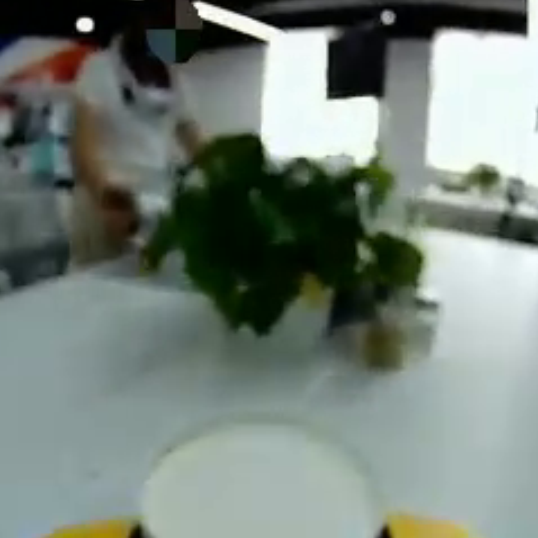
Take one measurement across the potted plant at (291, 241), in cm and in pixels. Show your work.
Real size ≈ 37.2 cm
Edge pixels: (161, 215), (421, 267)
Size in pixels = √((421 - 161)² + (267 - 215)²) = 265 px
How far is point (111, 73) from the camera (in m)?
1.146
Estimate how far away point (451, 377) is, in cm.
65.2
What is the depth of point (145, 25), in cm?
111.0
